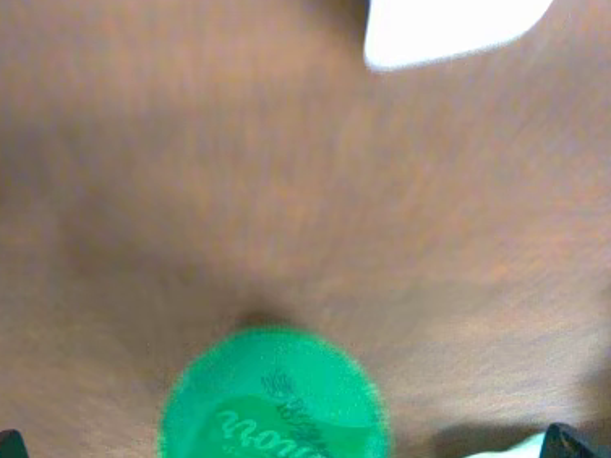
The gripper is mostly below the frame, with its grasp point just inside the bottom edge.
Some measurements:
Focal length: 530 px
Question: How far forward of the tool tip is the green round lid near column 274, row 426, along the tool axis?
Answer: 0.031 m

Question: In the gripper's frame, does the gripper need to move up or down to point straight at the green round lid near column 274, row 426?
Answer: down

